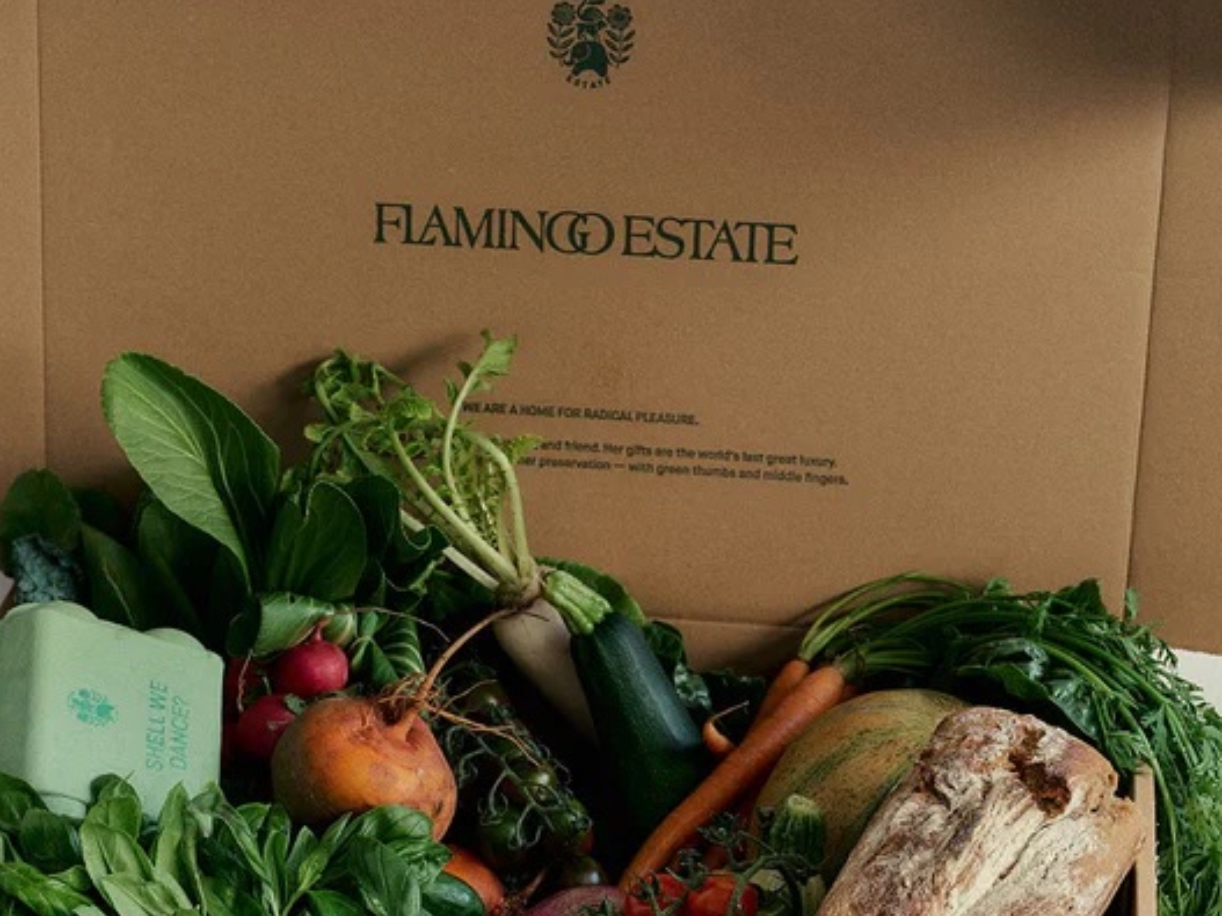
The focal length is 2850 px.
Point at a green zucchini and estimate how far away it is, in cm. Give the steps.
Location: (638, 724)
Opposite edges: (606, 615), (664, 817)
Size in the image = √((664 − 606)² + (817 − 615)²) = 210 px
True size ≈ 10.2 cm
Distance from the camera = focal length × true size / size in the image = 2850 × 10.2 / 210 = 138.4 cm
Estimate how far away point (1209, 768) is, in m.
1.335
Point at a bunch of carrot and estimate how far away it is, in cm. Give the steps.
Location: (745, 759)
Opposite edges: (624, 887), (835, 664)
Size in the image = √((835 − 624)² + (887 − 664)²) = 307 px
True size ≈ 14.8 cm
Distance from the camera = focal length × true size / size in the image = 2850 × 14.8 / 307 = 137.4 cm
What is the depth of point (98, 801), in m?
1.206
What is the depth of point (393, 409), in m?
1.378
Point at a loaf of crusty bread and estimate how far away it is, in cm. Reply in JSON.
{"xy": [963, 896], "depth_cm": 116.0}
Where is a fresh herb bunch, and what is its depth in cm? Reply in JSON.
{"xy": [188, 898], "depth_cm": 118.1}
